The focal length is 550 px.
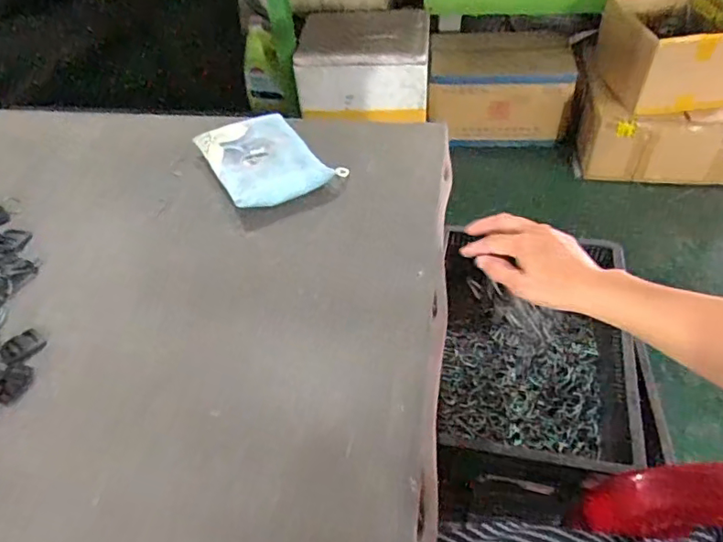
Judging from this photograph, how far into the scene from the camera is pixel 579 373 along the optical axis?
0.736 m

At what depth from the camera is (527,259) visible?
20.06 inches

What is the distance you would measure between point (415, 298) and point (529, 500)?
0.219m

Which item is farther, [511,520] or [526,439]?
[526,439]

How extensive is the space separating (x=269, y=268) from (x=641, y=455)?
451 mm

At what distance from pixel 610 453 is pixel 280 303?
0.447 m

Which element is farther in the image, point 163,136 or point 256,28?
point 256,28

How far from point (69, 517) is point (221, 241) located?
0.981ft

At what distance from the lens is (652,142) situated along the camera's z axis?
140.7 cm

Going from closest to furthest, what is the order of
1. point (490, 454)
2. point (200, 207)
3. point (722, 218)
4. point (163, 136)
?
point (490, 454) < point (200, 207) < point (163, 136) < point (722, 218)

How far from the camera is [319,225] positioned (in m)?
0.610

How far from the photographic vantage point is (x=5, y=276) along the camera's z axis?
0.561 meters

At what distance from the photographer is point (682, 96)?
134.1 cm

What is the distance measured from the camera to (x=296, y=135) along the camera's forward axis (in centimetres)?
67.2

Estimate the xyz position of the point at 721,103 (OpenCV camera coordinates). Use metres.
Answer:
(0.878, -0.407, 1.345)

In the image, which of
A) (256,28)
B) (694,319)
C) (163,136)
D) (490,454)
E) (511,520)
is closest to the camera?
(694,319)

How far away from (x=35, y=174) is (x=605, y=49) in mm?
1234

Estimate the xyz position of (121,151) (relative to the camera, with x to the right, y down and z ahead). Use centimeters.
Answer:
(-32.4, -16.1, 74.4)

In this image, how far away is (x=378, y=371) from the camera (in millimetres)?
494

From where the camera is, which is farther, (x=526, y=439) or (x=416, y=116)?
(x=416, y=116)

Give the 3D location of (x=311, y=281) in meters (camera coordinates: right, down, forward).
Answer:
(-0.052, 0.011, 0.572)

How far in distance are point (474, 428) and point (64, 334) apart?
49.2 cm

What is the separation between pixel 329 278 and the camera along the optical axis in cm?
57.2
